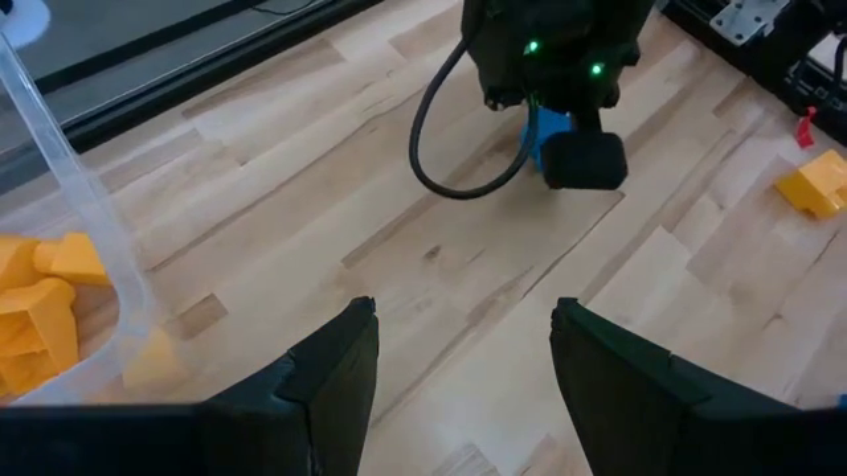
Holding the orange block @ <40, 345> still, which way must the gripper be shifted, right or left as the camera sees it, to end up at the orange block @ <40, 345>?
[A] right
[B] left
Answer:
[B] left
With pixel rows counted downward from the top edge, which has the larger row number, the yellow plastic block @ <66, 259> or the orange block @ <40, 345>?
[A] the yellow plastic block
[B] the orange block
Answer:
[B] the orange block
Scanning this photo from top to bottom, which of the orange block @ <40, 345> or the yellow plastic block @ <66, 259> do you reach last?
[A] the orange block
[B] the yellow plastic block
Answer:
[A] the orange block
